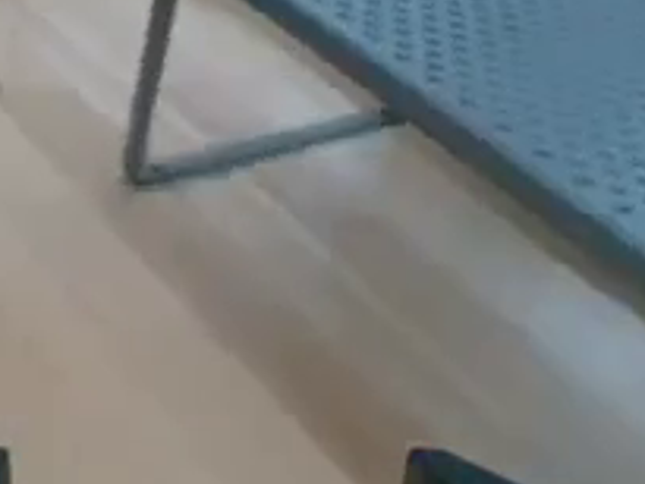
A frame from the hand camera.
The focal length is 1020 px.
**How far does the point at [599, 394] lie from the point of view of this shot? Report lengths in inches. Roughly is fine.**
19 inches from the camera.

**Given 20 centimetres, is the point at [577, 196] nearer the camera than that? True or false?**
false

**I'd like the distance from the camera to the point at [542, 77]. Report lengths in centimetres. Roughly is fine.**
The depth is 40 centimetres.

